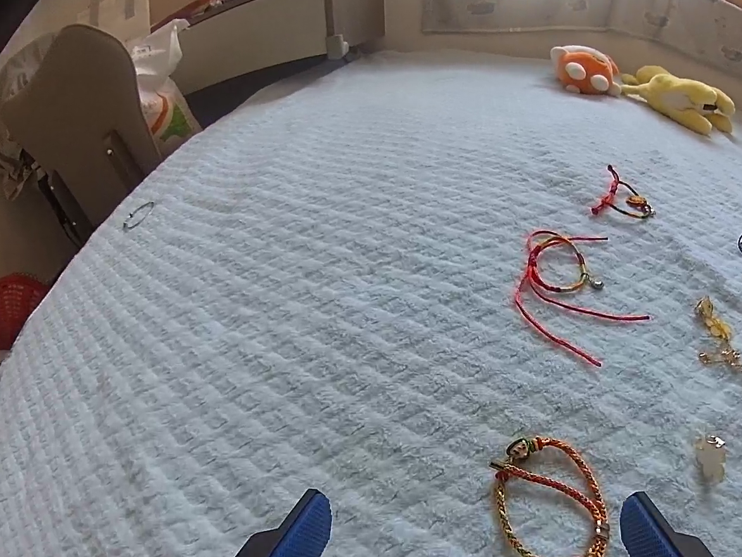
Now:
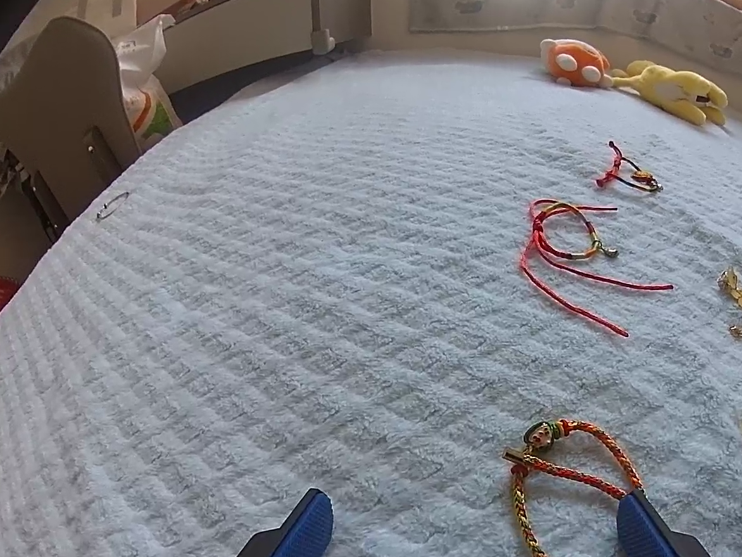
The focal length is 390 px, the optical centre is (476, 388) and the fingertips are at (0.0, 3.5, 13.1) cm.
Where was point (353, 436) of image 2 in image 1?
[375, 445]
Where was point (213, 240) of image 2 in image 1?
[244, 263]
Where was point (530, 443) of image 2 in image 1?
[511, 455]
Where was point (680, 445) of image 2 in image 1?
[636, 459]
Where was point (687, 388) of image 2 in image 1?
[648, 411]
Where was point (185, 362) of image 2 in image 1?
[231, 379]
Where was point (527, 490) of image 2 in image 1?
[507, 491]
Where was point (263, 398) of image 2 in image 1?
[301, 413]
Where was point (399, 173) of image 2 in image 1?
[411, 201]
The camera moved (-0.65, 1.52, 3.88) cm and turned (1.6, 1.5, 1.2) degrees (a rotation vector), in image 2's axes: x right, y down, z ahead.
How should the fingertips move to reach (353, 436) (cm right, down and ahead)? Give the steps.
Same point in image 1: (375, 445)
Lens distortion: small
Corrected for the turn = (375, 445) rotated by (-1.6, -1.5, -1.2) degrees = (365, 459)
Shift in y = 459 − 436 = 23 px
Pixels from centre = 459 − 388 = 71 px
Depth = (focal length × move down − pixels from centre × move ahead) / shift = (390 × 1.52 − 71 × 3.88) / 23 = (592.8 − 275.48) / 23 = 317.32 / 23 = 13.8 cm
Right of the camera ≈ -4.6 cm
Down from the camera ≈ 1.8 cm
Offset = (right, down, depth) − fingertips = (-4.6, 1.8, 13.8) − (0.0, 3.5, 13.1) = (-4.6, -1.7, 0.7) cm
Is that point where the fingertips would close? maybe
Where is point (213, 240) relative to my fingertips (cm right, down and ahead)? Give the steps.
Same point in image 1: (244, 263)
Lens distortion: too large to triangulate
Depth ≈ 20.0 cm
Right of the camera ≈ -17.4 cm
Down from the camera ≈ -9.8 cm
Offset = (right, down, depth) − fingertips = (-17.4, -9.8, 20.0) − (0.0, 3.5, 13.1) = (-17.4, -13.3, 6.9) cm
Is that point where the fingertips would close? no
